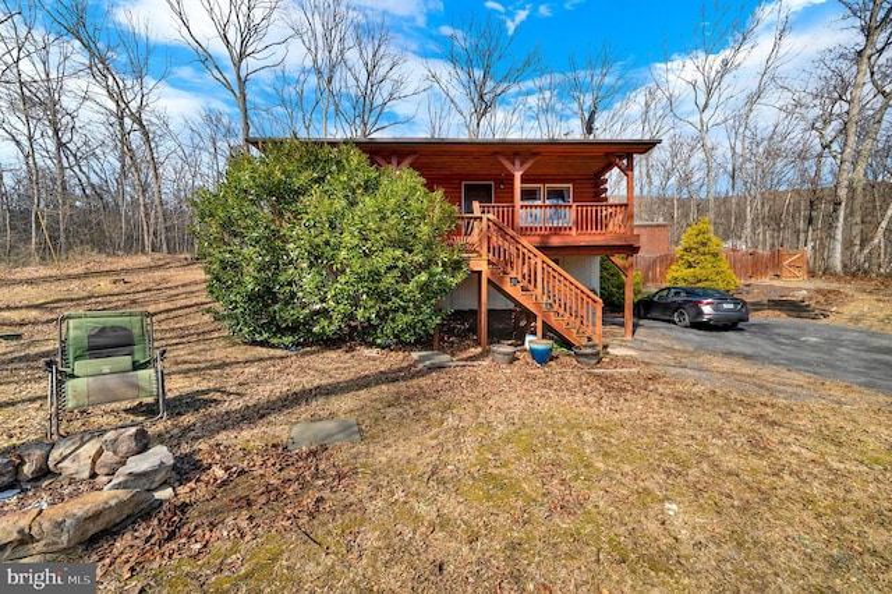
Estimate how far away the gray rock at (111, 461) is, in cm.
314.1
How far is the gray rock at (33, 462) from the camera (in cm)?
310.4
